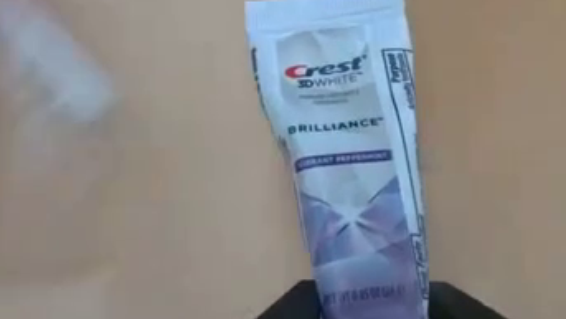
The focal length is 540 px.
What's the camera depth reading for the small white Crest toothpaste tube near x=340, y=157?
10.4 cm
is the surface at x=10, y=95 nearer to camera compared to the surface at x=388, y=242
No
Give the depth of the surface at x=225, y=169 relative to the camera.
16.0 cm
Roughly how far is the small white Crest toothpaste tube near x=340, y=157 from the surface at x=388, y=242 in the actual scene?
2.0 cm
